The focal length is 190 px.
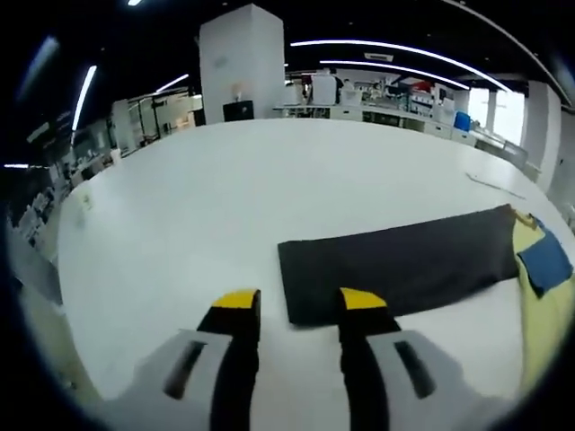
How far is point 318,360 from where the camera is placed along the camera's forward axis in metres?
0.10

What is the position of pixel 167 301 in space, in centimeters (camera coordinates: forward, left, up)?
(13.5, 12.1, -8.3)

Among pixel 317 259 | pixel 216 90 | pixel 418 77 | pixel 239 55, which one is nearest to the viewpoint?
pixel 317 259

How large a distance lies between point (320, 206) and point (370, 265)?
11.5 centimetres

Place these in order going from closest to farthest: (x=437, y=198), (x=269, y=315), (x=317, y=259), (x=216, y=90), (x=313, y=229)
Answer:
1. (x=269, y=315)
2. (x=317, y=259)
3. (x=313, y=229)
4. (x=437, y=198)
5. (x=216, y=90)

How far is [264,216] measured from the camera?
24.7 cm

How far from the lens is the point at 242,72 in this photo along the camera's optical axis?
2.14 meters

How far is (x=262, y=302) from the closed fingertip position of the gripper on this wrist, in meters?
0.04

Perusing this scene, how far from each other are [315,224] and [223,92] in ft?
9.94

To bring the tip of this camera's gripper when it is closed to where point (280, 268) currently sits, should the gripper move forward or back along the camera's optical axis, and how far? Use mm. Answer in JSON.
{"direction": "forward", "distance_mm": 46}

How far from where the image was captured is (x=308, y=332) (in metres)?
0.12

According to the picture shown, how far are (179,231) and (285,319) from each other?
0.624 ft

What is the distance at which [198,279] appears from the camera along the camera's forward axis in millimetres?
160

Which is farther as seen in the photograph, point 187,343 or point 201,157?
point 201,157

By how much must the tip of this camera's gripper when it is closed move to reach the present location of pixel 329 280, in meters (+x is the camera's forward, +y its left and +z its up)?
(0.031, -0.031, -0.008)

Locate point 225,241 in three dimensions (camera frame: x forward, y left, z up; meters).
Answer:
(0.209, 0.081, -0.034)

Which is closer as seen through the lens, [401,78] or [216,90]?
[216,90]

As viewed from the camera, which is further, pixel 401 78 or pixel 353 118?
pixel 401 78

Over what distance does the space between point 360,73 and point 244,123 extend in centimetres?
567.8

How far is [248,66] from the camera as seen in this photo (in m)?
2.09

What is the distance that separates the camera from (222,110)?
2.49m

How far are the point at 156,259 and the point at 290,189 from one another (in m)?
0.22

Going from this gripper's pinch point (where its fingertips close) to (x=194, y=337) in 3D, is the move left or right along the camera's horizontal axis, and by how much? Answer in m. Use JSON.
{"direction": "left", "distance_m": 0.039}

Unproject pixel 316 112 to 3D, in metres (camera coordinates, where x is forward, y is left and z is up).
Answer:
(2.194, -0.266, 1.289)

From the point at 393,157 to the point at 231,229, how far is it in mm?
411

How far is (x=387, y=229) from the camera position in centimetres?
20.4

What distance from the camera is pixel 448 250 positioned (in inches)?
6.38
